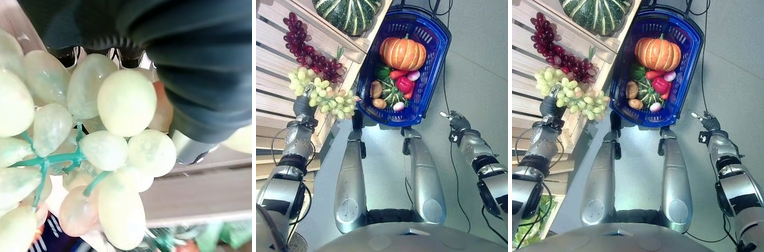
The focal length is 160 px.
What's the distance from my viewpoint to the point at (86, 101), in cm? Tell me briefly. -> Approximately 8 centimetres.
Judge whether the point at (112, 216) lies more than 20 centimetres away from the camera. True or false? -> False.
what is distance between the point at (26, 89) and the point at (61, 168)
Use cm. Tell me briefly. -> My estimate is 5 centimetres.
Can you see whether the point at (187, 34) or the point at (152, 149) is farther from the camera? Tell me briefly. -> That would be the point at (152, 149).
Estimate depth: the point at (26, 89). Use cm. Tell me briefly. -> Approximately 8 centimetres.
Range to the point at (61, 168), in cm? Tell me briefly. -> I'd estimate 9 centimetres.
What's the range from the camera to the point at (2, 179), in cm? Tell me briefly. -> It's about 7 centimetres away.
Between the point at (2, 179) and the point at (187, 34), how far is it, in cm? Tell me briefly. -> About 9 centimetres, straight-line.
